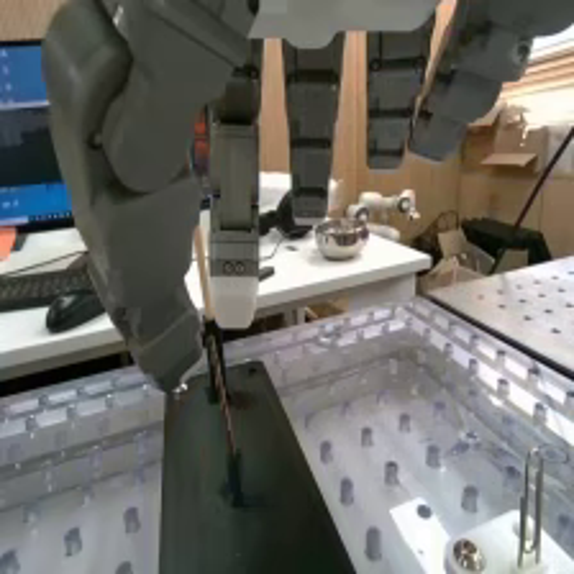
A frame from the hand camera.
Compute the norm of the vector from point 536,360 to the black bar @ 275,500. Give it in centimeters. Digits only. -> 21.2
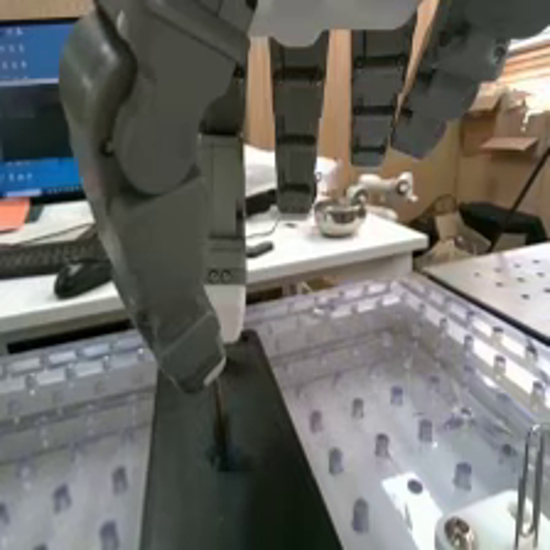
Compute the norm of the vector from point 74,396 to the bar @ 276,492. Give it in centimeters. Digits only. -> 15.4
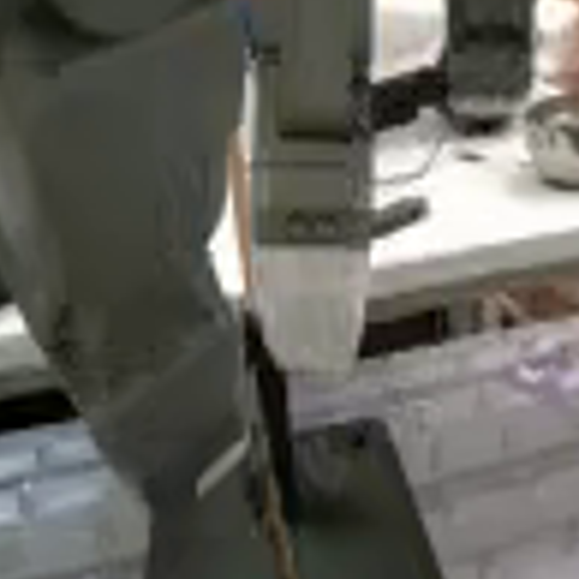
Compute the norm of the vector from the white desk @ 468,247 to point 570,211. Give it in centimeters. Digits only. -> 10.5
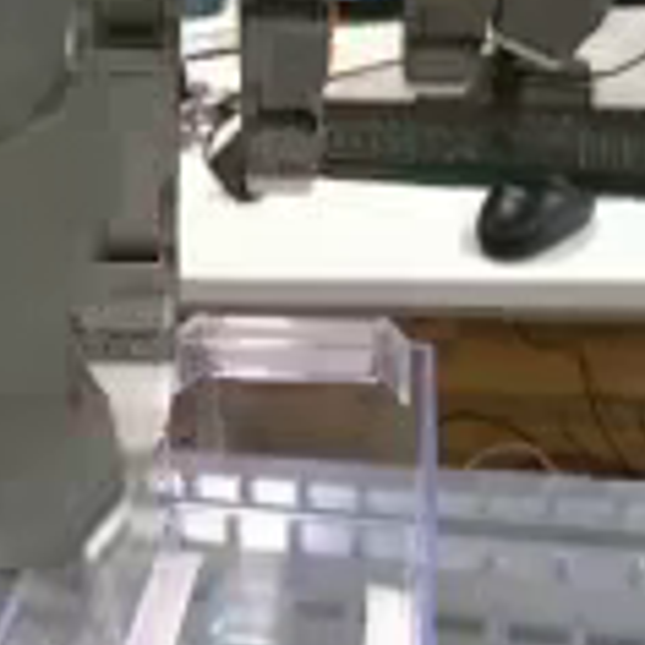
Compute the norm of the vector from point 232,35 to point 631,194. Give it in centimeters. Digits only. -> 74.0
